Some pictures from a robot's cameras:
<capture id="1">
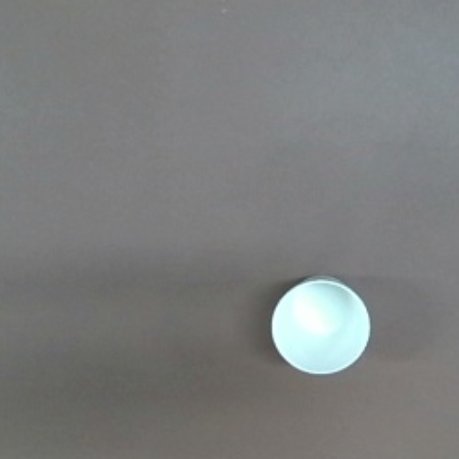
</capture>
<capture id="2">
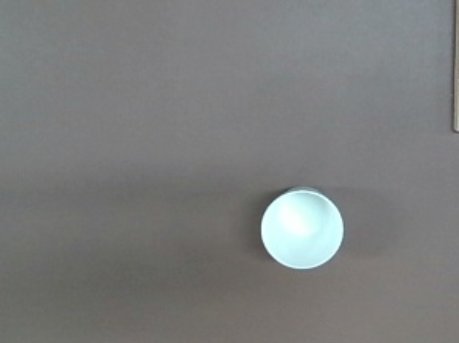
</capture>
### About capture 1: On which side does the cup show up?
right

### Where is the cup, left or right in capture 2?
right

